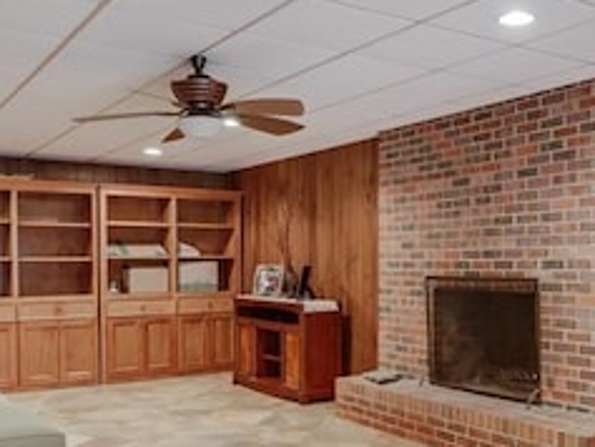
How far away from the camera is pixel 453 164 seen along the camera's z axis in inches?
217

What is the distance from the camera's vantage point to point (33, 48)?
4.09 metres

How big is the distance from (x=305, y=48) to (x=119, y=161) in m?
4.99

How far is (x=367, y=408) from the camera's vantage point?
5520 millimetres

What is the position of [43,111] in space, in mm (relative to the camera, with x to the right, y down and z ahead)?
(-1771, -777, 5744)

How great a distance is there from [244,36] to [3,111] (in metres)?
2.76

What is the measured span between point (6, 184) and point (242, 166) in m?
2.42

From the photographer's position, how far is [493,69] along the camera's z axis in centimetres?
420

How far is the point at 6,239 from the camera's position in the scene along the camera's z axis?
27.0 ft

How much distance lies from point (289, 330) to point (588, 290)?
10.1 feet

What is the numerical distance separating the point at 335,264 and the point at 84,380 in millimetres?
2875

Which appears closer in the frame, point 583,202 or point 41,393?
point 583,202

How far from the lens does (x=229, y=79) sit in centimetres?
459

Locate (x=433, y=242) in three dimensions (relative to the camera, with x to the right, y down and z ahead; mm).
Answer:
(1069, 154, 5635)

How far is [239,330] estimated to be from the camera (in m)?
7.55

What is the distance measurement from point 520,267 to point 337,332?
2331 mm

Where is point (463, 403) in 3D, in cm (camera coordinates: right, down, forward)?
(113, 121, 479)

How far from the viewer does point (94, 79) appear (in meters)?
4.69

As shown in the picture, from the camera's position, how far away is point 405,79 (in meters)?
4.48

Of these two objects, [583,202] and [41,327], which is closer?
[583,202]

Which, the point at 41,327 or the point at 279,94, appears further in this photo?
the point at 41,327
